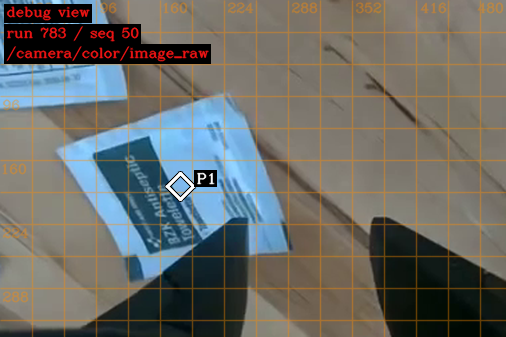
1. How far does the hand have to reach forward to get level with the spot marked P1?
Roughly 20 millimetres
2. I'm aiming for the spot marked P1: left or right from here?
Left
